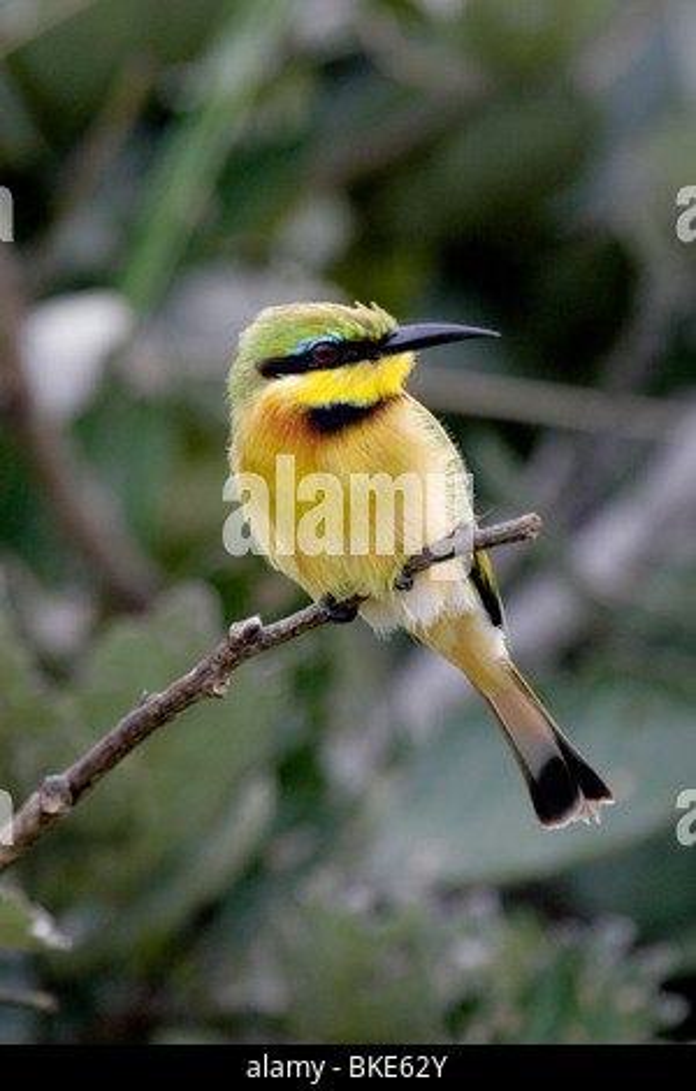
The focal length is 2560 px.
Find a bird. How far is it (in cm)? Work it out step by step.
Location: (346, 493)
Endpoints: (263, 312), (569, 822)
Apparent span = √((569 − 263)² + (822 − 312)²) = 595 px
Real span ≈ 13.3 cm
Depth = focal length × real span ÷ apparent span = 2560 × 13.3 ÷ 595 = 57.2 cm
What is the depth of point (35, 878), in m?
0.727
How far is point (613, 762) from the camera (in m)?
0.773
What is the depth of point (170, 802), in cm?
72.4
